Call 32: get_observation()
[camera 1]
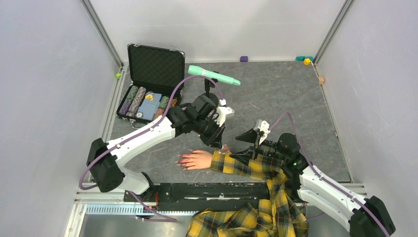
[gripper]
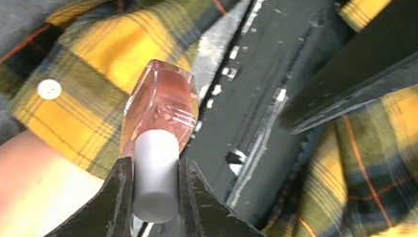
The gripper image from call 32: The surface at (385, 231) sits 0.384 metres from the camera.
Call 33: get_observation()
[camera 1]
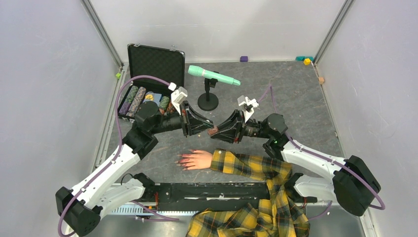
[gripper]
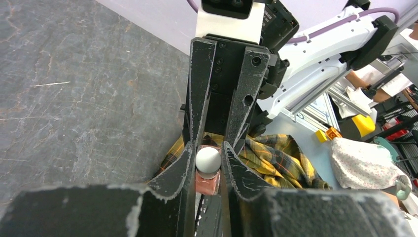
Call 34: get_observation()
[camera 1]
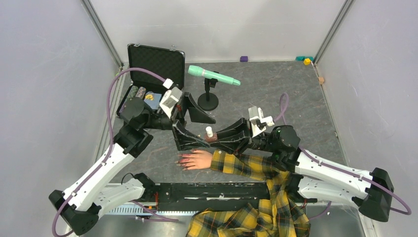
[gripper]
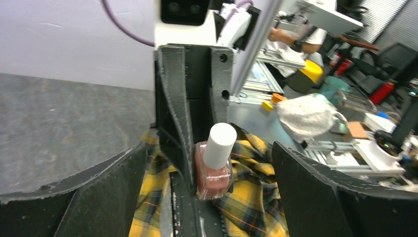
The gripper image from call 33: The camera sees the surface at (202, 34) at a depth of 0.195 metres.
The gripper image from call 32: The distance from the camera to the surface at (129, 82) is 0.249 metres.
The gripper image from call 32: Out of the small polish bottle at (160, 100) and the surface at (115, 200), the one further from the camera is the small polish bottle at (160, 100).
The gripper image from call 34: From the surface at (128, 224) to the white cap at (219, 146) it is 0.065 metres.
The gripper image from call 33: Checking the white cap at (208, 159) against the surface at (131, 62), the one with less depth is the white cap at (208, 159).
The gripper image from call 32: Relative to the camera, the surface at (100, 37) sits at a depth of 0.231 metres.
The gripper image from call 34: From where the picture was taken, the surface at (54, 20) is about 0.621 metres away.
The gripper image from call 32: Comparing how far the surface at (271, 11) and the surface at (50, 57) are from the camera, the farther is the surface at (271, 11).
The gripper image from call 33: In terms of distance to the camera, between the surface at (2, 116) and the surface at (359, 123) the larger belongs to the surface at (359, 123).
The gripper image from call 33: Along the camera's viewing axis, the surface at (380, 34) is 0.356 metres out.
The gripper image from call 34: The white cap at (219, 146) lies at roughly 0.120 metres from the camera.
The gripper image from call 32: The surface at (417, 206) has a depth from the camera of 0.367 metres.
